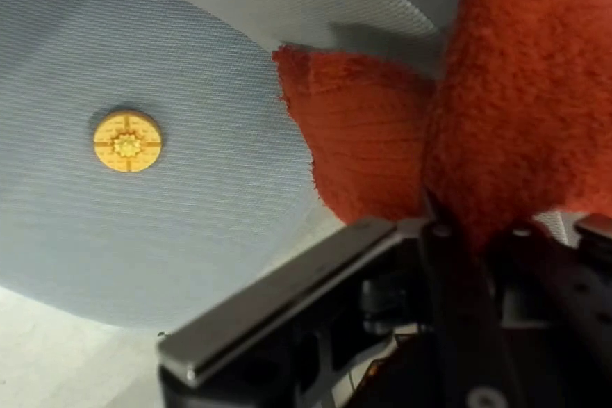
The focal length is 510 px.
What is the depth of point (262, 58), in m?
0.619
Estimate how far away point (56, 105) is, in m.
0.580
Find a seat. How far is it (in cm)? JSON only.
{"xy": [132, 242], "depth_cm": 68.0}
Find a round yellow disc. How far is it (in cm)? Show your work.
Pixel: (128, 142)
Opposite edges: (125, 110), (129, 171)
Size in pixels = sqrt((129 - 125)^2 + (171 - 110)^2) = 61 px
Physical size: about 7.6 cm
Distance from the camera = focal length * physical size / size in pixels = 510 * 7.6 / 61 = 63.5 cm
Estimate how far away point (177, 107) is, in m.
0.617
